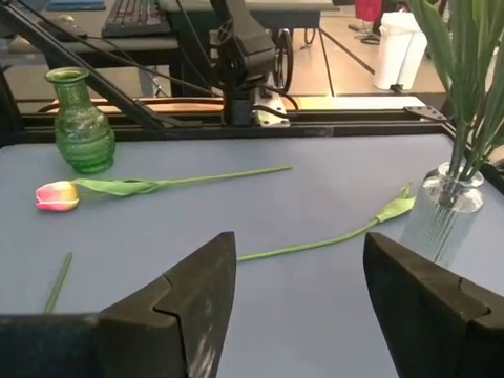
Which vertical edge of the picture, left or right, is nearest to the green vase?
Left.

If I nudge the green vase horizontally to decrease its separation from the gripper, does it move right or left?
Right.

